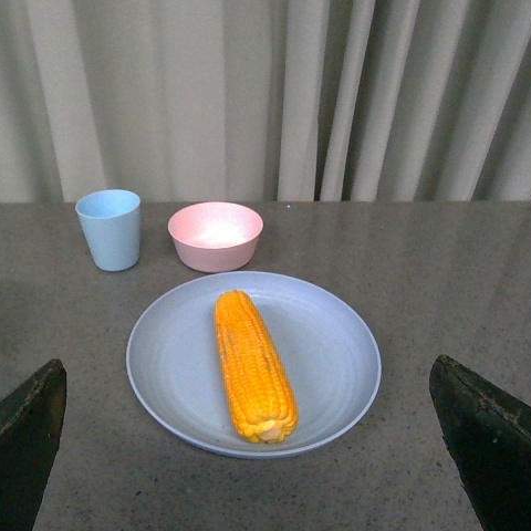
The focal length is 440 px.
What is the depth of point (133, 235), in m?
0.53
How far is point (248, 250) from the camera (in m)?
0.53
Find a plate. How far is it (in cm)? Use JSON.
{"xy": [326, 345], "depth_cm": 41.9}
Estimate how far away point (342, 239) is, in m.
0.61
